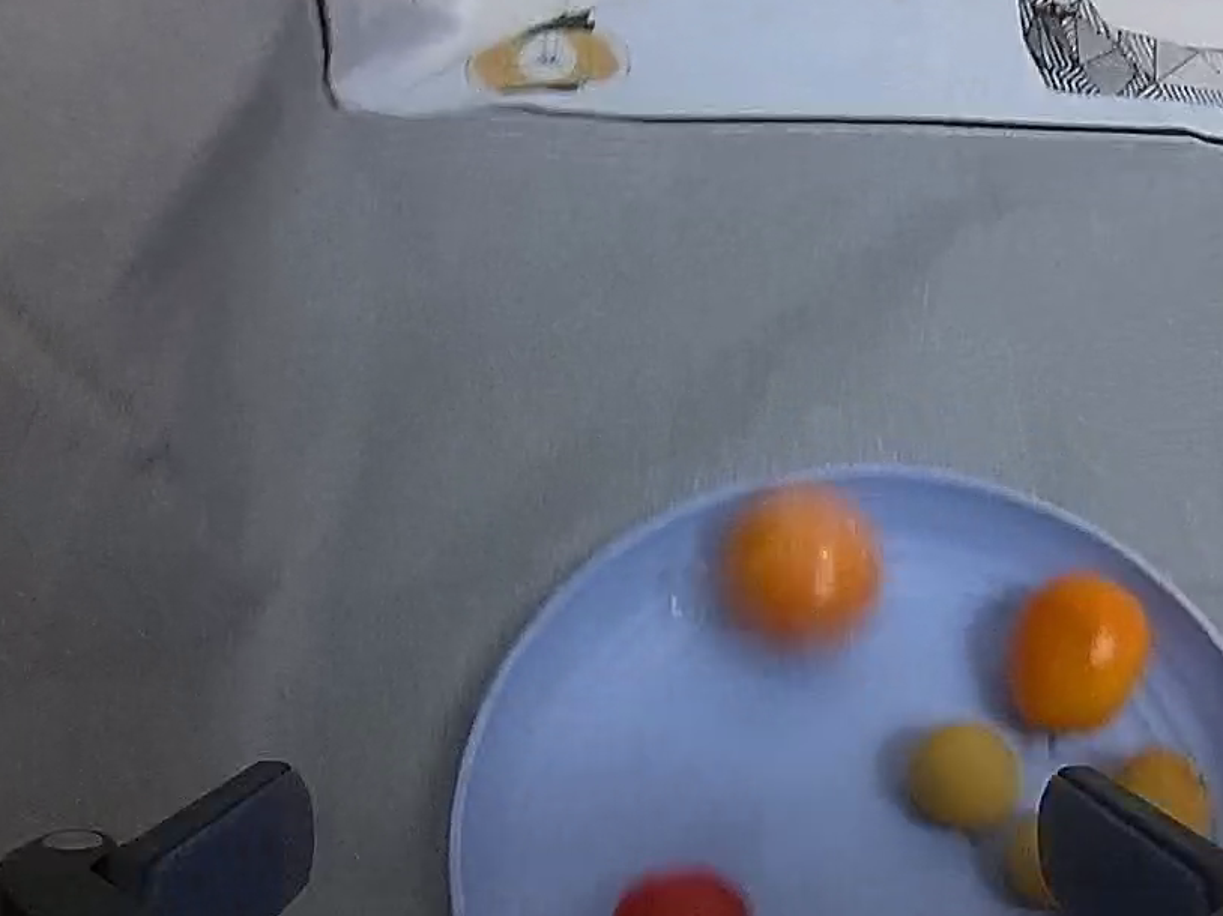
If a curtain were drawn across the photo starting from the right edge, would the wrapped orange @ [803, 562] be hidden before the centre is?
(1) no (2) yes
(2) yes
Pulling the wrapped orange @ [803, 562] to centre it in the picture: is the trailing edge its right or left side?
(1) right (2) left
(1) right
